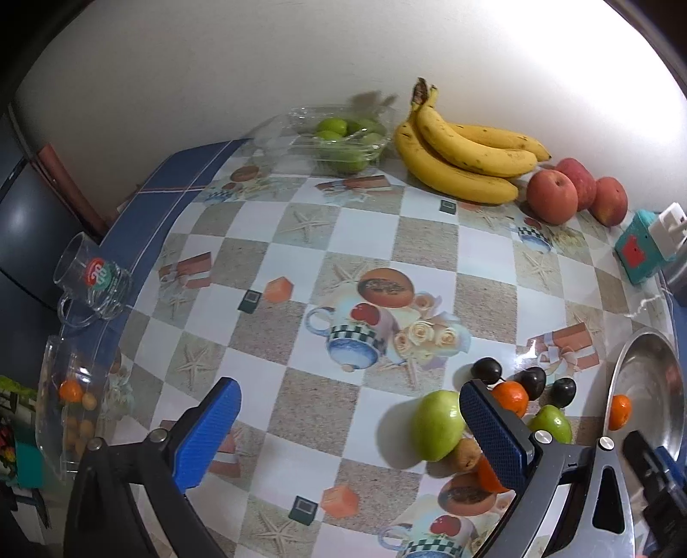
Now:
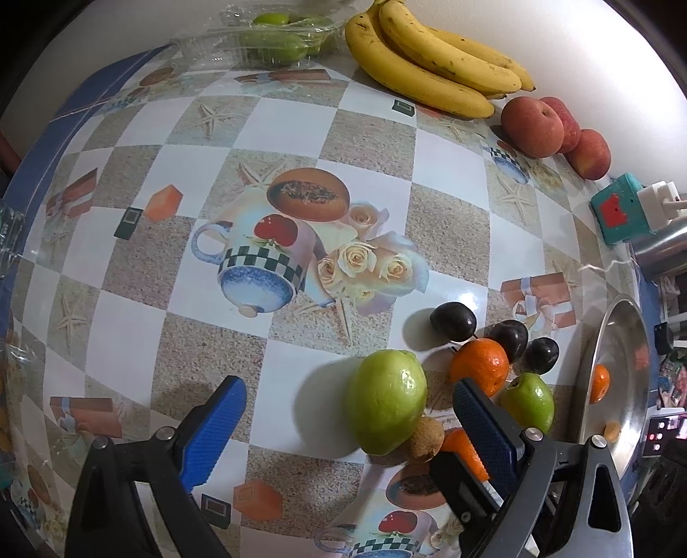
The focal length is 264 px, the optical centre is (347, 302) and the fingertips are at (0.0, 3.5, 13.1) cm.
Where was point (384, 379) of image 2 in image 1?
[435, 407]
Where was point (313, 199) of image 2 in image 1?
[389, 291]
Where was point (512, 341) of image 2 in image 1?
[532, 382]
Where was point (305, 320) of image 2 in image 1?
[386, 374]
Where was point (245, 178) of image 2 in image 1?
[340, 276]
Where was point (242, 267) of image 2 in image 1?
[343, 339]
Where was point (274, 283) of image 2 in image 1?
[365, 349]
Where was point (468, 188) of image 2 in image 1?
[499, 269]
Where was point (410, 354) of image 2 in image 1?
[455, 392]
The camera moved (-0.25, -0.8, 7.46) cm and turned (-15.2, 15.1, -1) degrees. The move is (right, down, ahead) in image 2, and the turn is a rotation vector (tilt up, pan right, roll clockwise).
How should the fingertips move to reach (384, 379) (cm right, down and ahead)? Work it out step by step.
In image 1: (435, 407)
Lens distortion: too large to triangulate
Depth by eye ≈ 10.8 cm
Right of the camera ≈ 1.6 cm
Down from the camera ≈ 3.3 cm
From the fingertips = (right, down, depth) - fingertips = (1.6, 3.3, 10.8) - (0.0, 3.5, 13.1) = (1.6, -0.2, -2.3) cm
Would the fingertips close on that exact spot? yes
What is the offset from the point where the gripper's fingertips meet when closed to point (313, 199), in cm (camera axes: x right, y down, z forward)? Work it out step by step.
In image 1: (389, 291)
Lens distortion: too large to triangulate
Depth by eye ≈ 15.4 cm
Right of the camera ≈ -2.2 cm
Down from the camera ≈ -6.4 cm
From the fingertips = (right, down, depth) - fingertips = (-2.2, -6.4, 15.4) - (0.0, 3.5, 13.1) = (-2.2, -9.9, 2.3) cm
Would the fingertips close on that exact spot? no
